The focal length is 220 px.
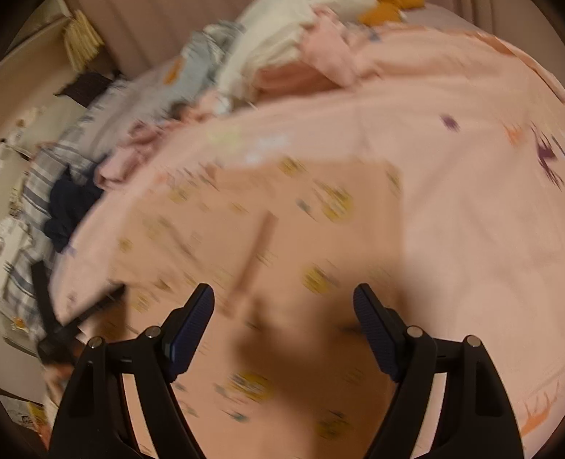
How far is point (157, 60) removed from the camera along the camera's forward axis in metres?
0.919

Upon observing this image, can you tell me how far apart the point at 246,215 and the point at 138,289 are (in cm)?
17.4

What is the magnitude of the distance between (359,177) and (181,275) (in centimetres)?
21.5

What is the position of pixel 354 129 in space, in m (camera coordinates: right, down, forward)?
(0.090, -0.125, 0.249)

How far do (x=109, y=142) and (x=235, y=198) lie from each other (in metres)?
0.702

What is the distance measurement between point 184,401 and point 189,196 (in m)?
0.257

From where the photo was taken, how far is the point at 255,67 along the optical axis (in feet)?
0.942

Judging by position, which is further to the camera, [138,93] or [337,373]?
[138,93]

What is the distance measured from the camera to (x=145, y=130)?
0.438 meters

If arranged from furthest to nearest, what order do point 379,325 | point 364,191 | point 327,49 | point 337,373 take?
point 327,49 → point 364,191 → point 337,373 → point 379,325

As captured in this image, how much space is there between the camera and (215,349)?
0.544ft

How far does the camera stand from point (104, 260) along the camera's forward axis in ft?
1.005

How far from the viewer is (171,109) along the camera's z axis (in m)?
0.430

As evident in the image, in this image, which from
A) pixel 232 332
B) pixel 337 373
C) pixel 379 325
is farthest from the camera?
pixel 232 332

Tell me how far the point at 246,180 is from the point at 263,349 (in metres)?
0.192

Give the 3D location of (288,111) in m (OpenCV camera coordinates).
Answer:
(0.009, -0.189, 0.321)

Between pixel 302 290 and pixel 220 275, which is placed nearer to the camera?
pixel 302 290

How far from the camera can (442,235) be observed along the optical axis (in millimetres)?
152

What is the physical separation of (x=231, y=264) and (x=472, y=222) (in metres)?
0.230

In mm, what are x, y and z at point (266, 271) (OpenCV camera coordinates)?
(-14, 36, 191)

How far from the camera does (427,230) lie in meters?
0.159

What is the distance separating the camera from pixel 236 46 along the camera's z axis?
1.073 ft

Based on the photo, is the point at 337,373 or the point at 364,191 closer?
the point at 337,373
